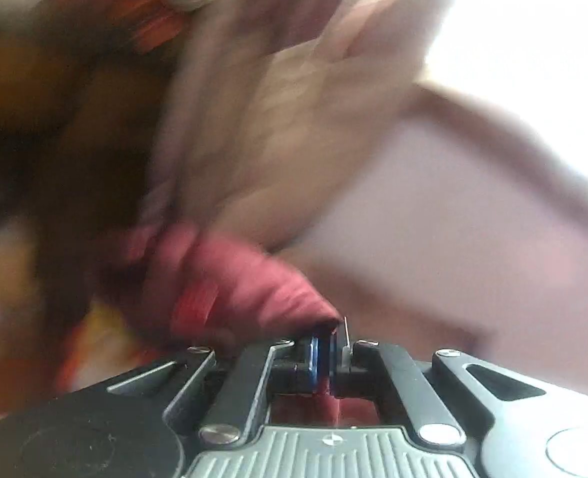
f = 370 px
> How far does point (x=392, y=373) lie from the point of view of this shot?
8.3 cm
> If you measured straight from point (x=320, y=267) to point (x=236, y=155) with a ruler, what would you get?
22.6 cm
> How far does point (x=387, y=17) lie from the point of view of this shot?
45.6 cm
